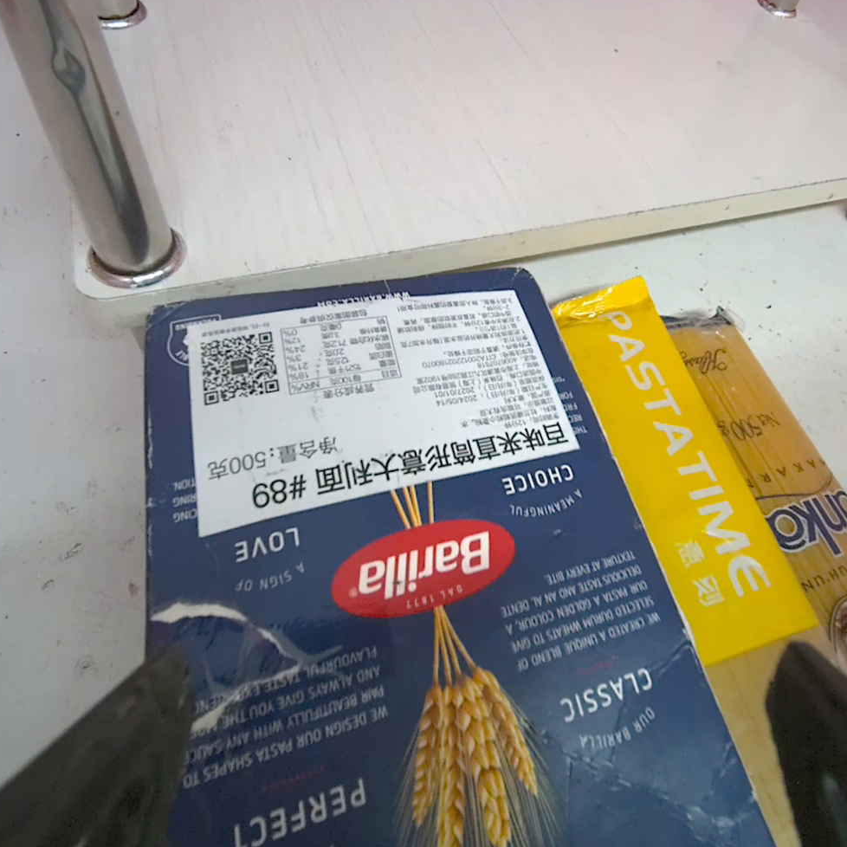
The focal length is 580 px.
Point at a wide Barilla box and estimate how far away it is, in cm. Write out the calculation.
Position in the image: (406, 607)
Edges: (147, 609), (661, 573)
Apparent size = sqrt((661 - 147)^2 + (609 - 573)^2) = 515 px
Actual size: about 13.9 cm
Depth = focal length * actual size / apparent size = 580 * 13.9 / 515 = 15.7 cm
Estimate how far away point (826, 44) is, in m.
0.441
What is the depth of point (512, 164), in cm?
28.1
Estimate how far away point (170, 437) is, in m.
0.165
